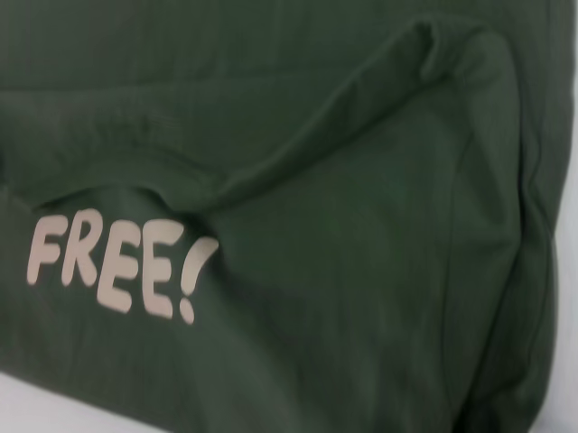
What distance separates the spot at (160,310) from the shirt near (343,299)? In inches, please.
4.7 in
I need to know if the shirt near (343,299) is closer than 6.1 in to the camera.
No
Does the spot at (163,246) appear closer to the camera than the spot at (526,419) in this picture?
No
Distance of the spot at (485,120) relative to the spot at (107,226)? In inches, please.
9.5 in
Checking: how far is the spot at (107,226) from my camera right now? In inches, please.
14.1 in
